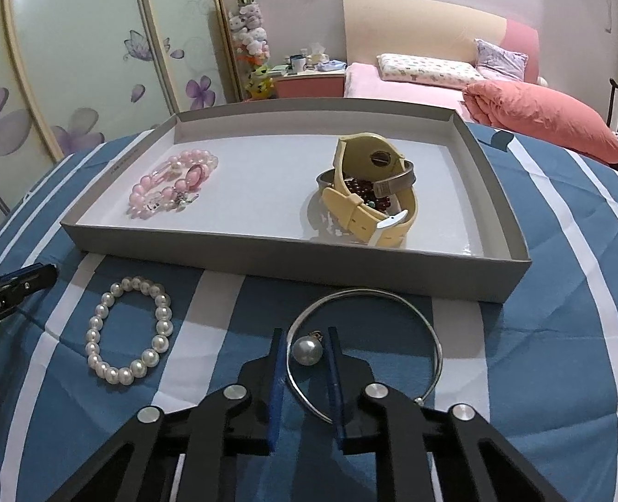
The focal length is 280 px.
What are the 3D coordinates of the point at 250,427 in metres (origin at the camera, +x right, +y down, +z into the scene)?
(-0.015, 0.047, 0.064)

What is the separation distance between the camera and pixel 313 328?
0.434 feet

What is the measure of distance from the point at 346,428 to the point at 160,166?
277 mm

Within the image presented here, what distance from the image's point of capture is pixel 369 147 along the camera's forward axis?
178 mm

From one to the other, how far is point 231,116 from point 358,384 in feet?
1.002

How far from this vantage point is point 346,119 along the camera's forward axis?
0.266 m

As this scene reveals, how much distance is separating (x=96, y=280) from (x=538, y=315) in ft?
0.959

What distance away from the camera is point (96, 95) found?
79.1cm

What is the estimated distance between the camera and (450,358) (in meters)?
0.114

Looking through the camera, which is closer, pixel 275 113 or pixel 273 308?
pixel 273 308

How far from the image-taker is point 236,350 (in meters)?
0.128

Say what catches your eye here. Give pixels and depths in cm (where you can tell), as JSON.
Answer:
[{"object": "grey tray", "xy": [287, 254], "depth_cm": 13.3}, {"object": "yellow watch", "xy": [370, 206]}, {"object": "silver bangle", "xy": [417, 321]}, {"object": "pink bracelet", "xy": [172, 188]}, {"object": "white pearl bracelet", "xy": [130, 335]}]

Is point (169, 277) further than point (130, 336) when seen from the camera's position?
Yes

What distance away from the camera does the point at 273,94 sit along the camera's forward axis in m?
1.772

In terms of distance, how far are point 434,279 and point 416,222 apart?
0.060 m

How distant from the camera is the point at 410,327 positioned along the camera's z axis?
0.127 metres

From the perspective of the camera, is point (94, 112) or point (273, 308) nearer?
point (273, 308)

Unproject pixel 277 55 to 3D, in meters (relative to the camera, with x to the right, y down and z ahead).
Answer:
(-0.224, -1.446, 1.736)
